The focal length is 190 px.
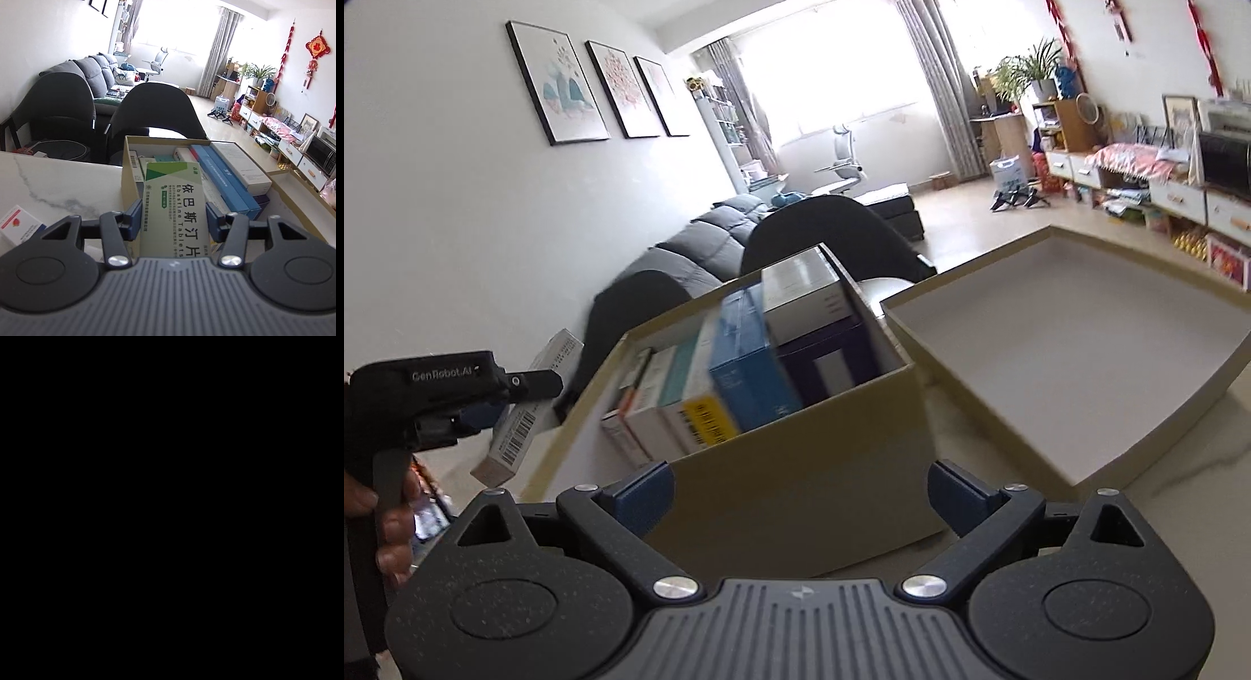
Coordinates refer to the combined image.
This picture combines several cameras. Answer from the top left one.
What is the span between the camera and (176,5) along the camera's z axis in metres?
3.16

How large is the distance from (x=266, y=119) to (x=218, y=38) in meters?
2.53

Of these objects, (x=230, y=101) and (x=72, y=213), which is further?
(x=230, y=101)

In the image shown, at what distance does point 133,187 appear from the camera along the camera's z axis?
23.5cm

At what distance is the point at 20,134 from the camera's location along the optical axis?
0.84m

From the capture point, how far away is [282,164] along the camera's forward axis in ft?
7.47

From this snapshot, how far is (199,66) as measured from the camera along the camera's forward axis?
4140 millimetres

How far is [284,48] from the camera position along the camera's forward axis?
232.9 cm

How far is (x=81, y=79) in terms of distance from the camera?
0.85m

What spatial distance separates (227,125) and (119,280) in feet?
11.07

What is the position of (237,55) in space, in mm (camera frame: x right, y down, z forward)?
(1632, -2654, 3769)

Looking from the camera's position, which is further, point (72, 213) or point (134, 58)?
point (134, 58)

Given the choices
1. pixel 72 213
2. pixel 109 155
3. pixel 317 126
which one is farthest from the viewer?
pixel 317 126

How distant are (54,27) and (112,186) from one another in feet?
4.29

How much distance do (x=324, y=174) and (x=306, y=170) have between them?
26.9 cm

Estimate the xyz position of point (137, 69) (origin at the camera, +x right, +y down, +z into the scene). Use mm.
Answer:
(-556, -1704, 3033)

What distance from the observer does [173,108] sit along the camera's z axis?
982 mm
